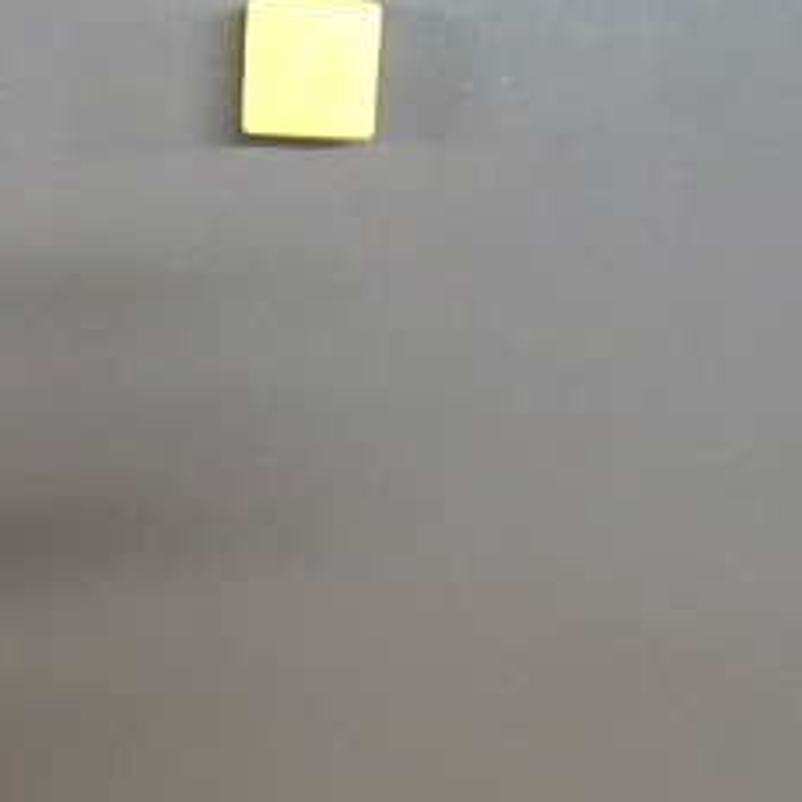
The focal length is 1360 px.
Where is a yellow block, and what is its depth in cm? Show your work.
Location: (313, 47)
Edges: (246, 68), (376, 68)
Size in pixels = 376 - 246 = 130 px
Physical size: about 4.7 cm
Distance = focal length * physical size / size in pixels = 1360 * 4.7 / 130 = 49.2 cm
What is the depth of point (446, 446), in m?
0.583
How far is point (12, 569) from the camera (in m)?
0.600
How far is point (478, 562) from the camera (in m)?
0.597
